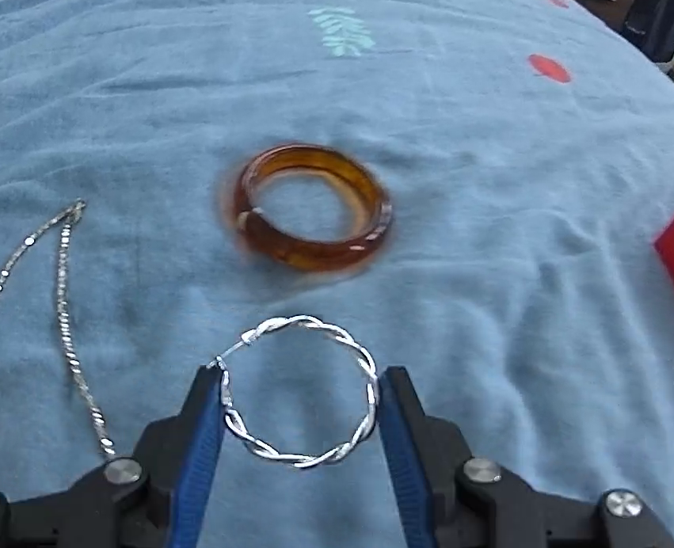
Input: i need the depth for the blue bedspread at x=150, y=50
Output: I'd estimate 11.9in.
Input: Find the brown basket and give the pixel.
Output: I can't spot any brown basket.
